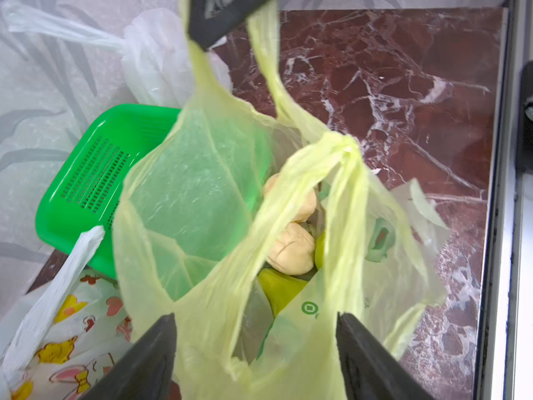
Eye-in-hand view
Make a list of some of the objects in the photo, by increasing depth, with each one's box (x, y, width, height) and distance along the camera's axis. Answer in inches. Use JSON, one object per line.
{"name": "beige round food item", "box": [267, 222, 48, 54], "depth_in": 11.5}
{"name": "white plastic bag", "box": [1, 0, 231, 108], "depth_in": 15.3}
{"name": "green plastic basket", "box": [35, 104, 145, 174], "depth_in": 17.3}

